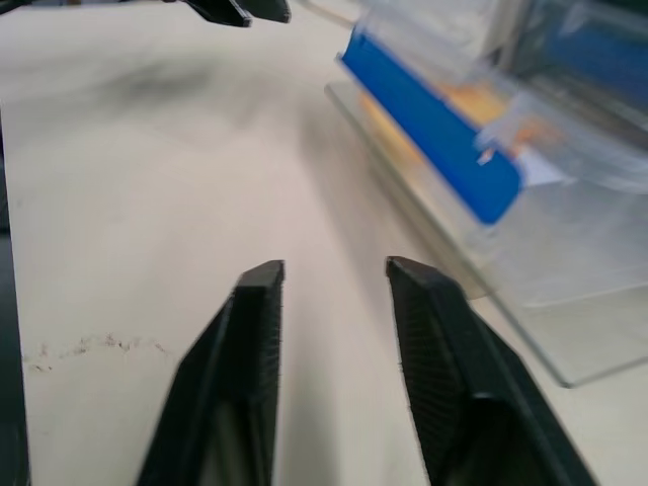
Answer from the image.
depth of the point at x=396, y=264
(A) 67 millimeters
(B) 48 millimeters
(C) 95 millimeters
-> C
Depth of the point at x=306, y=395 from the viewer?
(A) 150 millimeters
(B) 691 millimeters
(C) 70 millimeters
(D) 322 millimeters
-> A
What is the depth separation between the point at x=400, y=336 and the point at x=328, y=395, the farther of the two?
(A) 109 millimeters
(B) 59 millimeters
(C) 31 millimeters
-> B
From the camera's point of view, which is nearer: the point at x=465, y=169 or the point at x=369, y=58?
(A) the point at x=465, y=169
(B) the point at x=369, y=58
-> A
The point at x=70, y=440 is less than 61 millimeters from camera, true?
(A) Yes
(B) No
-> B
